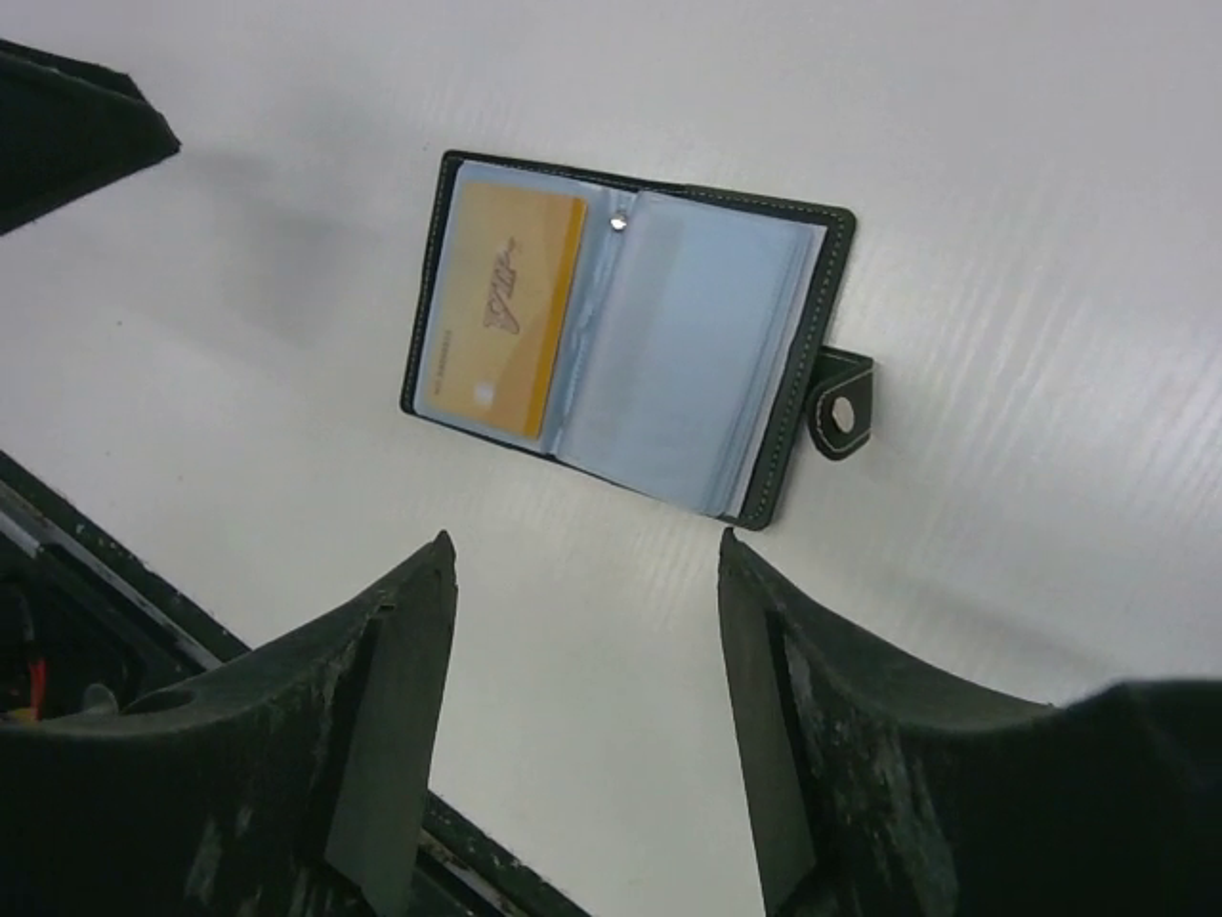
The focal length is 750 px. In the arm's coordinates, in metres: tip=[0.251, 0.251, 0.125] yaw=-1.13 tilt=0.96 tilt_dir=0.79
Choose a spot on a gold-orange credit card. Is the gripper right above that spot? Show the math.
Gold-orange credit card: pixel (516, 237)
Where the gripper would land: (735, 524)
Gap right in the picture ≈ -0.077 m
Gap up in the picture ≈ 0.100 m
Picture right, in the arm's axes = (cos(yaw), sin(yaw)) = (cos(-1.13), sin(-1.13)) = (0.427, -0.904)
Picture up, in the arm's axes = (-sin(yaw), cos(yaw)) = (0.904, 0.427)
Move = gap right × picture right + gap up × picture up = -0.077 × (0.427, -0.904) + 0.100 × (0.904, 0.427) = (0.058, 0.112) m
Target = tip + move = (0.251, 0.251) + (0.058, 0.112) = (0.309, 0.363) m
Distance to move = √(0.058² + 0.112²) = 0.126 m
Lined up (within 0.02 m)? 0.126 ≥ 0.02, so no
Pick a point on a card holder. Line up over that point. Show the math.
Card holder: pixel (652, 362)
Where the gripper would land: (735, 524)
Gap right in the picture ≈ -0.030 m
Gap up in the picture ≈ 0.054 m
Picture right, in the arm's axes = (cos(yaw), sin(yaw)) = (cos(-1.13), sin(-1.13)) = (0.427, -0.904)
Picture up, in the arm's axes = (-sin(yaw), cos(yaw)) = (0.904, 0.427)
Move = gap right × picture right + gap up × picture up = -0.030 × (0.427, -0.904) + 0.054 × (0.904, 0.427) = (0.036, 0.050) m
Target = tip + move = (0.251, 0.251) + (0.036, 0.050) = (0.287, 0.301) m
Distance to move = √(0.036² + 0.050²) = 0.062 m
Lined up before moving (within 0.02 m)? 0.062 ≥ 0.02, so no
